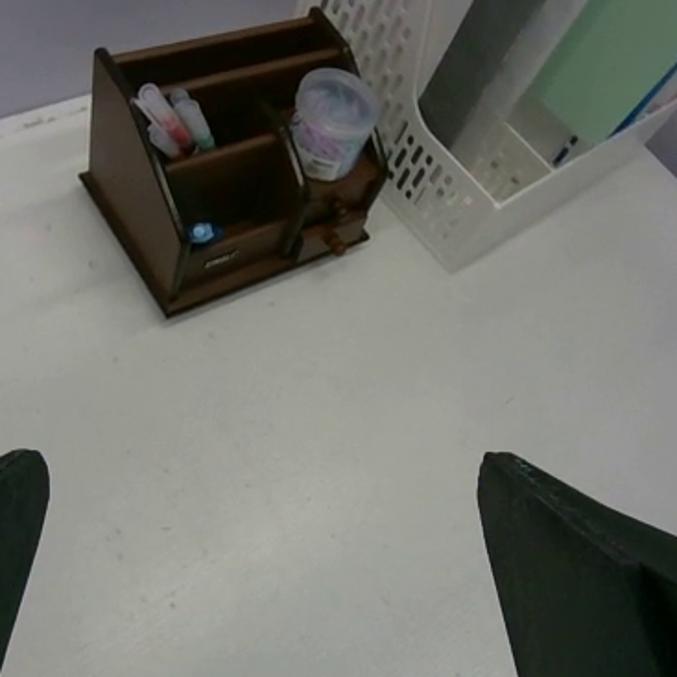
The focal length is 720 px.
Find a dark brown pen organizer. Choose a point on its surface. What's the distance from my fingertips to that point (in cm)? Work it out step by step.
Where the fingertips would meet: at (260, 465), depth ≈ 14.9 cm
Dark brown pen organizer: at (281, 218), depth ≈ 54.0 cm
Forward = object depth − fingertip depth = 54.0 − 14.9 = 39.1 cm
Right of the fingertips ≈ 0.0 cm
Down from the fingertips ≈ -14.1 cm
Distance = √(forward² + right² + down²) = √(39.1² + 0.0² + (-14.1)²) = 41.6 cm
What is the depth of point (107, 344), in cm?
52.0
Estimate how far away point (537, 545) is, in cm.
11.6
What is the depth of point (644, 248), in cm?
72.9
